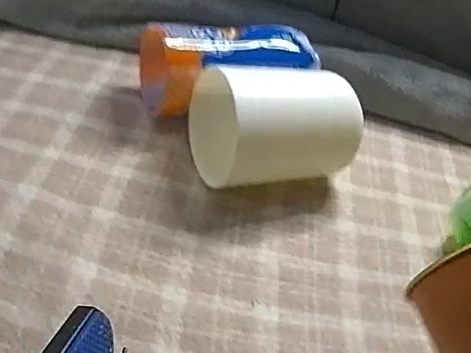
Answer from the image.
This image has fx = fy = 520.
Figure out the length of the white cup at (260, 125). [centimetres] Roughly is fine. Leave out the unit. 11
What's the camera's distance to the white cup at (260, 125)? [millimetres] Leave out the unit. 281
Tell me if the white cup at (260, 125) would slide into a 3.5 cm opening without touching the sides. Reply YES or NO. NO
